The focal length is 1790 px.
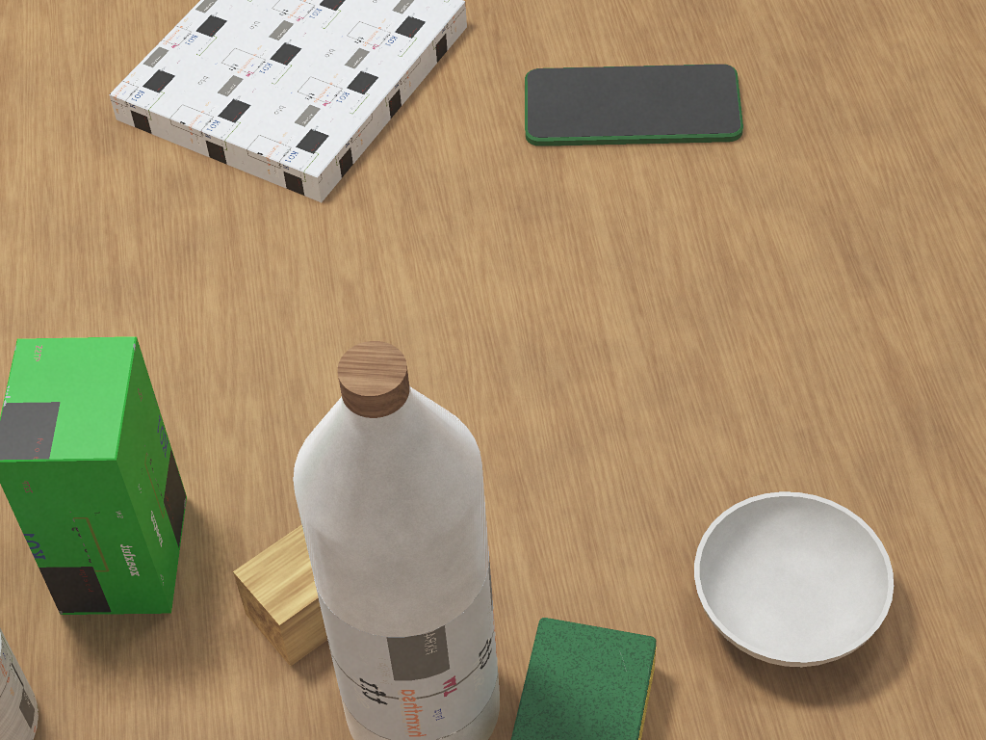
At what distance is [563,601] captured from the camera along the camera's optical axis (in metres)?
1.053

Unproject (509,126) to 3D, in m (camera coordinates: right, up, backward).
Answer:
(0.012, 0.176, -1.295)

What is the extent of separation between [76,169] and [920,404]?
0.612 m

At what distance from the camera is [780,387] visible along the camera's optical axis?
3.747 ft

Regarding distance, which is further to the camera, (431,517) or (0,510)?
(0,510)

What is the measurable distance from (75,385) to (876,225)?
0.562 metres

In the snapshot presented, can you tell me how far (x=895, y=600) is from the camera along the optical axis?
3.427 feet

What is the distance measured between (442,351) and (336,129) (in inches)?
7.76

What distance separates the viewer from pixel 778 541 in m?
1.061

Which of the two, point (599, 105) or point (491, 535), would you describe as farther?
point (599, 105)

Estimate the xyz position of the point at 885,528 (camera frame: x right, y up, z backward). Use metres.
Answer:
(0.236, -0.095, -1.075)

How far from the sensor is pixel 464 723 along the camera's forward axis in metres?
0.958

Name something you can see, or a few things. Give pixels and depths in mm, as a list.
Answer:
- bottle [401,556]: 809 mm
- bowl [793,578]: 1052 mm

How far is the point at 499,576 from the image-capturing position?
106.5cm

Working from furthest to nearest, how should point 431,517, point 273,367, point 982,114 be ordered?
point 982,114 → point 273,367 → point 431,517

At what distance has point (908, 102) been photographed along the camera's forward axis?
4.246ft

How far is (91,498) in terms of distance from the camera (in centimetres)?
96.1

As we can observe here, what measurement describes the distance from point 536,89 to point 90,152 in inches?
12.87
